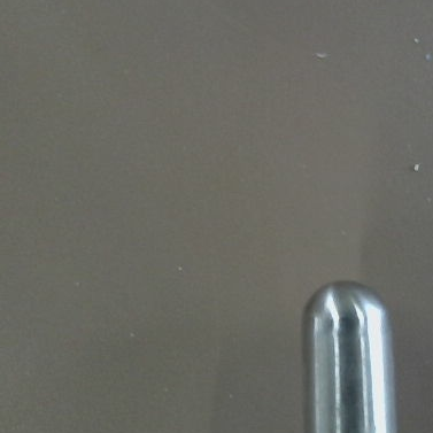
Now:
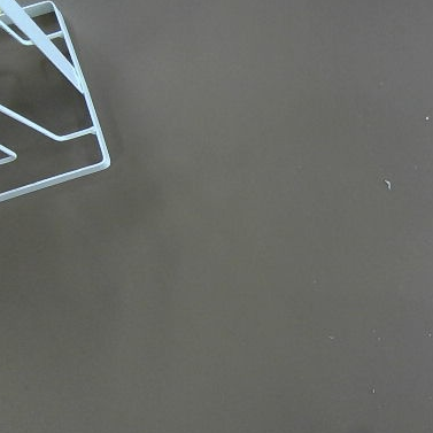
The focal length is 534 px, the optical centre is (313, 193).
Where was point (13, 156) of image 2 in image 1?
out of view
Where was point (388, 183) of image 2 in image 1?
out of view
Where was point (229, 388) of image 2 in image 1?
[97, 165]
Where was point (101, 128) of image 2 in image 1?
out of view
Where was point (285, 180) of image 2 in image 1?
out of view
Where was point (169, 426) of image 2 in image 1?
out of view
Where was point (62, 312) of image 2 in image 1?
out of view
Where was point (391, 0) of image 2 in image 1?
out of view
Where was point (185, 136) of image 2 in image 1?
out of view
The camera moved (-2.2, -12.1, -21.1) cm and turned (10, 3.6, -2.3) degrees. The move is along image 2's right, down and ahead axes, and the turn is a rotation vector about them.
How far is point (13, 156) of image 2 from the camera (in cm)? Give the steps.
In image 1: out of view, so can't triangulate
Estimated depth ≈ 37.3 cm
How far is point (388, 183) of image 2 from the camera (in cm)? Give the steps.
In image 1: out of view, so can't triangulate
Estimated depth ≈ 41.7 cm
